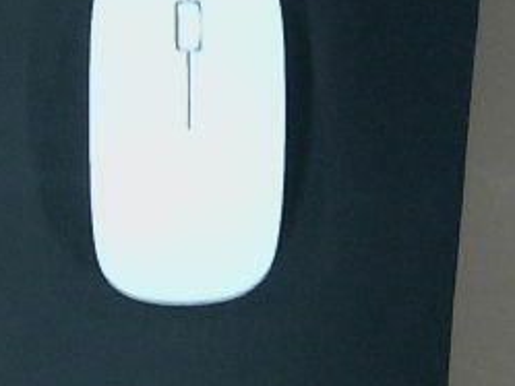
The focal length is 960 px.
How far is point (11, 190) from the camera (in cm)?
30.6
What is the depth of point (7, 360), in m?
0.313
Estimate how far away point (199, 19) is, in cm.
28.8
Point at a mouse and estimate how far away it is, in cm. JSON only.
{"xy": [185, 106], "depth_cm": 29.1}
